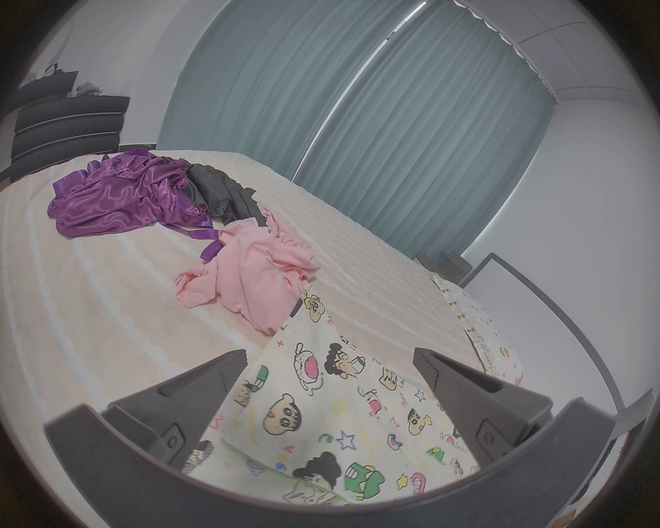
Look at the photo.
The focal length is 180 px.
Question: how far away is the spot at (457, 356) from the camera in this shot
(in m)
Answer: 0.471 metres.

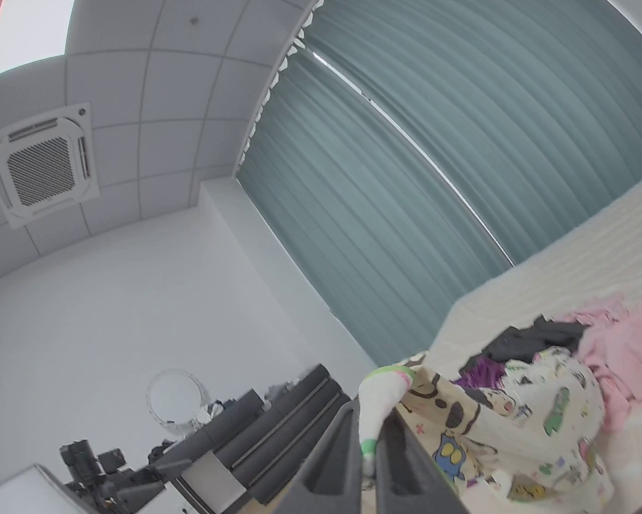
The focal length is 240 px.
Question: how far away is the spot at (221, 359) from the camera in this shot
(in m)
Answer: 2.075 metres.

